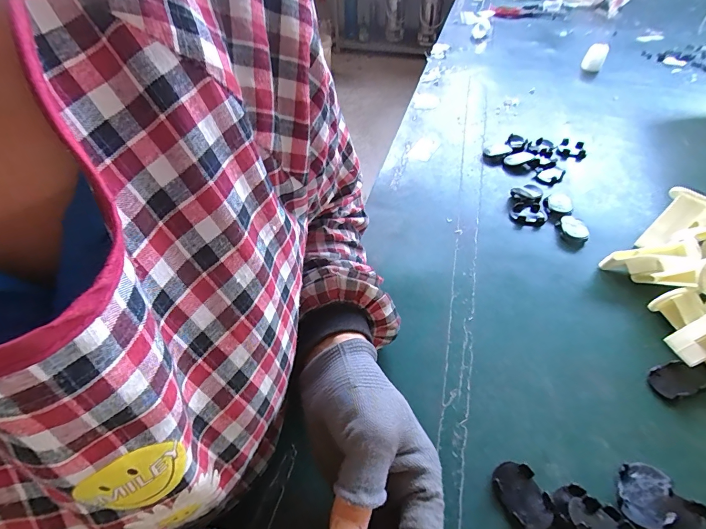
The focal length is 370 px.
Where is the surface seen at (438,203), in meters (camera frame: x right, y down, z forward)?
(0.115, -0.082, 0.490)

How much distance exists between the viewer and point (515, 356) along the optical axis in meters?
0.337

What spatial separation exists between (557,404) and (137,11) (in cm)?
36.8

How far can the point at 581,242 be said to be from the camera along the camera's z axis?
430 mm

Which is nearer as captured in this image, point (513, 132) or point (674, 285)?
point (674, 285)

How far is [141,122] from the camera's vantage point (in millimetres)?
140

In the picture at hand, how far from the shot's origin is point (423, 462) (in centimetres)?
21.1

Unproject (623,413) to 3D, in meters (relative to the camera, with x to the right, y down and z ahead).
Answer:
(0.224, 0.124, 0.305)

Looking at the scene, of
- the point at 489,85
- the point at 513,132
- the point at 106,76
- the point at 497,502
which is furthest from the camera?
the point at 489,85

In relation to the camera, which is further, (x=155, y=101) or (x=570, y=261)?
(x=570, y=261)

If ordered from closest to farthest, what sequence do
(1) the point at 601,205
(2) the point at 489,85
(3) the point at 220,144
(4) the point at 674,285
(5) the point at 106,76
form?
1. (5) the point at 106,76
2. (3) the point at 220,144
3. (4) the point at 674,285
4. (1) the point at 601,205
5. (2) the point at 489,85

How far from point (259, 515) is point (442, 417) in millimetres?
153

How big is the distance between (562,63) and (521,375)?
32.88 inches

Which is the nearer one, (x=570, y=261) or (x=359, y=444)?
(x=359, y=444)

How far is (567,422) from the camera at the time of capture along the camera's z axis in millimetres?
299

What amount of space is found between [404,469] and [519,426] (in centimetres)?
13.8

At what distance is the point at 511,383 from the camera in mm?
320

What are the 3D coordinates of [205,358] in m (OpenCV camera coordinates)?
(-0.071, 0.045, 0.177)

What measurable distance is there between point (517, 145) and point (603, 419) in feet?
1.396

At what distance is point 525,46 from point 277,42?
97.1 cm

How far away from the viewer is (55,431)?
0.354 feet

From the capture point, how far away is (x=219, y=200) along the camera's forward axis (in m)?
0.159

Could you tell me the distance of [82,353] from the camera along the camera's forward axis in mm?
101
